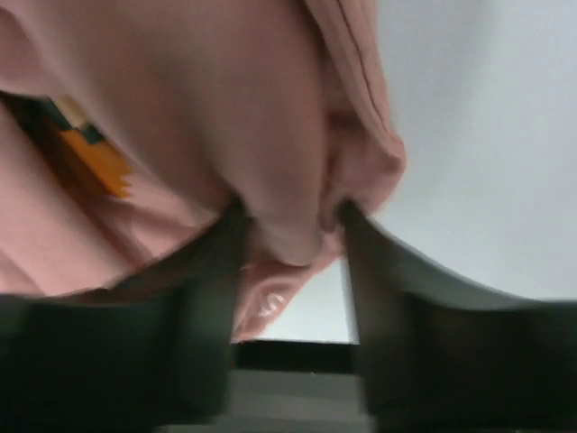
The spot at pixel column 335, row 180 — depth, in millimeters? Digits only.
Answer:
130
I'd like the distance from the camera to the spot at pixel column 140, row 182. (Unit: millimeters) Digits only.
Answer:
135
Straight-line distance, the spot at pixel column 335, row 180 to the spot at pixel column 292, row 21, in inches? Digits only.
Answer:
2.1
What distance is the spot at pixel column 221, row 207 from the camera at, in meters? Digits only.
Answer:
0.134
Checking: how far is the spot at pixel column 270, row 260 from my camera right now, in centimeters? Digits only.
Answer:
15.0
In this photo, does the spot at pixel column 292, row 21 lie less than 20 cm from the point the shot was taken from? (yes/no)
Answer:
Yes
